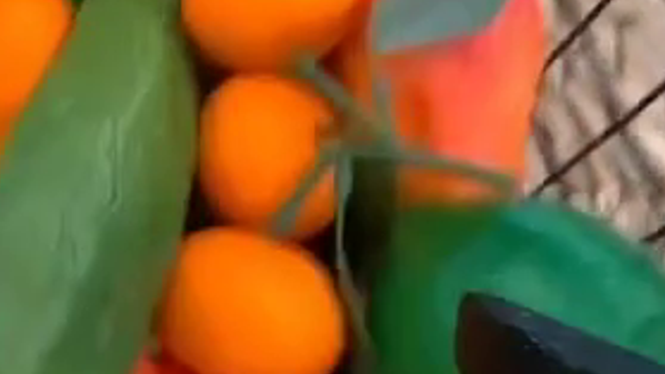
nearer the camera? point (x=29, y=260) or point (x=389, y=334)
Point (x=29, y=260) is in front.
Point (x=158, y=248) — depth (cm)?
The depth is 15.4 cm.
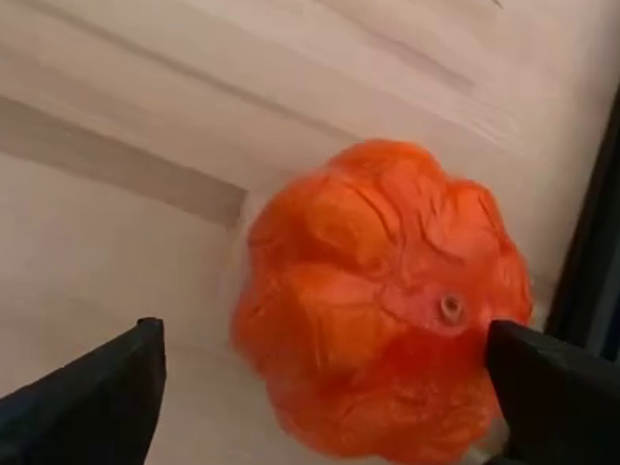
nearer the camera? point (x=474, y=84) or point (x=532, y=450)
Point (x=532, y=450) is in front.
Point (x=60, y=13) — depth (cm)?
The depth is 13.8 cm.
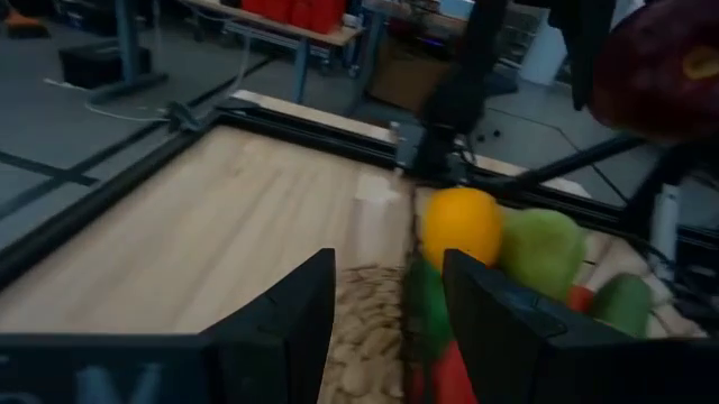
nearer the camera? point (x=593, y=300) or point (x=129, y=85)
Point (x=593, y=300) is in front.
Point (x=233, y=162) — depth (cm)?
The depth is 52.0 cm.
